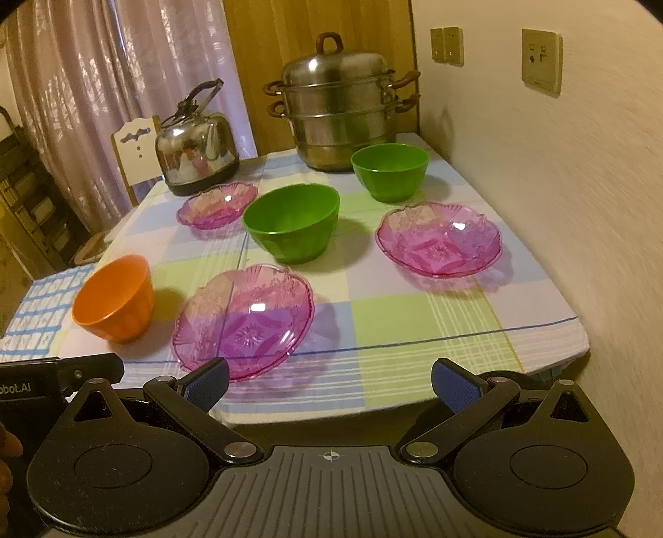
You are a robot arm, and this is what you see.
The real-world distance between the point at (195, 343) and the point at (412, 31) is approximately 93.7 centimeters.
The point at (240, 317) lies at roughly 40.9 centimeters from the camera.
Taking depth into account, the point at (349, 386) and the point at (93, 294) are 43.2 centimeters apart.
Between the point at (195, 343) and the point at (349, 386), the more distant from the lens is the point at (195, 343).
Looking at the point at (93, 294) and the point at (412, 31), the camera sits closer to the point at (93, 294).
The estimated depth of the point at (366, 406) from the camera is 29.3 centimeters.
